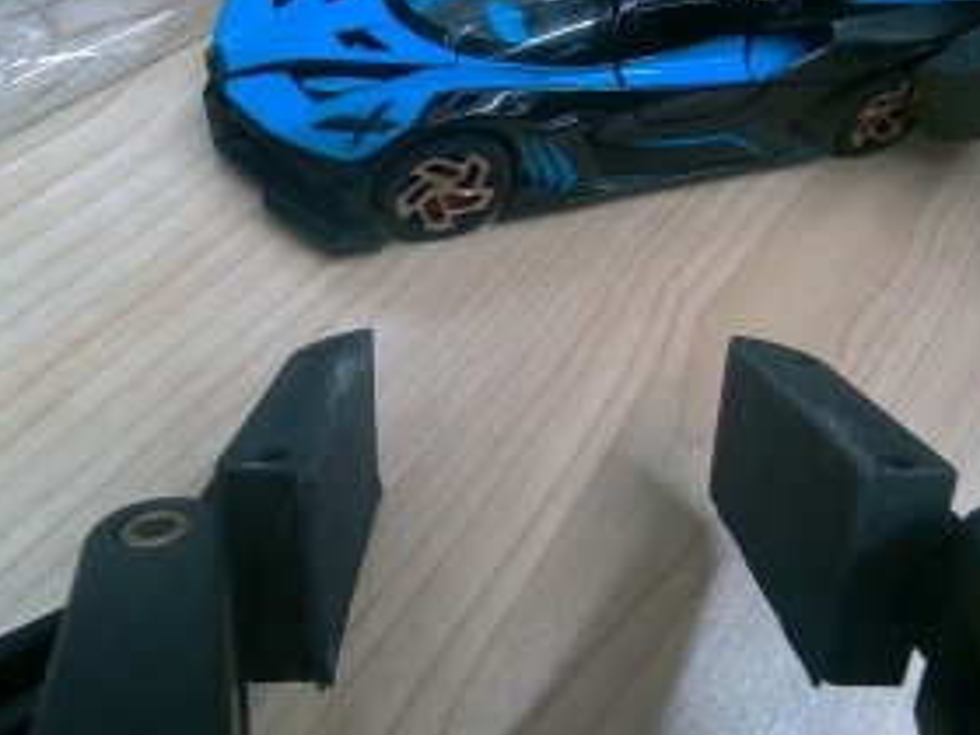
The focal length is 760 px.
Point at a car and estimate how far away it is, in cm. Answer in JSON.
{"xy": [449, 85], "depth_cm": 12.1}
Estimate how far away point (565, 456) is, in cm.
11.4
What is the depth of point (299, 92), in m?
0.12
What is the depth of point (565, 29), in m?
0.13
